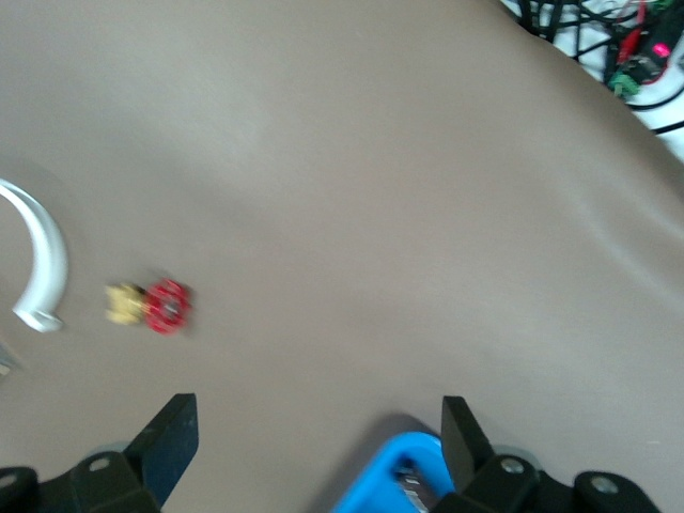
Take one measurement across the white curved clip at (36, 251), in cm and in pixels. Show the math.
Physical span ~ 13.6 cm
Opposite edges: (30, 196), (45, 332)
Apparent span = sqrt((45 - 30)**2 + (332 - 196)**2) = 137 px
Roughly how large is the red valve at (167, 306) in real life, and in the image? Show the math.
Physical span ~ 5.2 cm
Opposite edges: (167, 279), (167, 333)
Apparent span = 333 - 279 = 54 px
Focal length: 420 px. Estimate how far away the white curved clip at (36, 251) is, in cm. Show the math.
Distance = focal length * physical span / apparent span = 420 * 13.6 / 137 = 41.7 cm
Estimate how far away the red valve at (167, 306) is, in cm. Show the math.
Distance = focal length * physical span / apparent span = 420 * 5.2 / 54 = 40.4 cm
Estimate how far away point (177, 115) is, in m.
0.410
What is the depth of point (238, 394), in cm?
43.5
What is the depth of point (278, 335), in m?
0.431
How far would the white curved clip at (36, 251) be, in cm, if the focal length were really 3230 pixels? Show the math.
Distance = focal length * physical span / apparent span = 3230 * 13.6 / 137 = 320.6 cm
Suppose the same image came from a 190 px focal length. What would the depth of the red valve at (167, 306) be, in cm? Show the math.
Distance = focal length * physical span / apparent span = 190 * 5.2 / 54 = 18.3 cm
